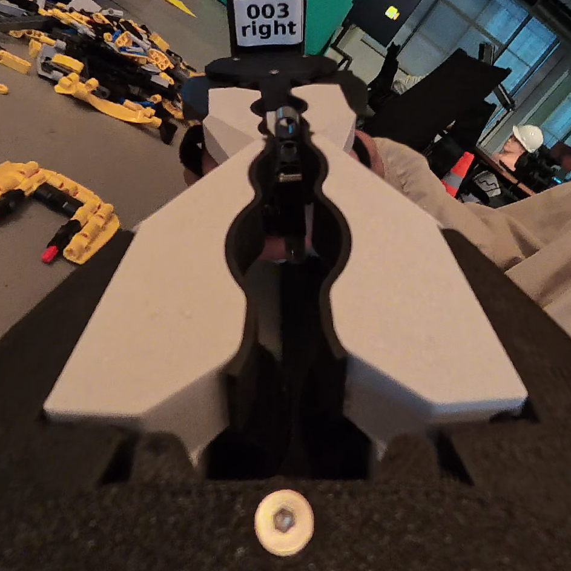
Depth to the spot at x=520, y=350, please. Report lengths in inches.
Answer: Around 3.0 in.
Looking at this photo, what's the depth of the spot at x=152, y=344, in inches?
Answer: Around 3.0 in.
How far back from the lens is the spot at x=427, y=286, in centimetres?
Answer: Around 8.4 cm.
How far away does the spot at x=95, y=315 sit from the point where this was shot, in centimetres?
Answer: Around 8.1 cm.
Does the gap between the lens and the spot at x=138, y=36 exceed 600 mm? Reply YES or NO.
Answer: NO.
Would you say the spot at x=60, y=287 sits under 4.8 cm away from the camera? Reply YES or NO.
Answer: NO.
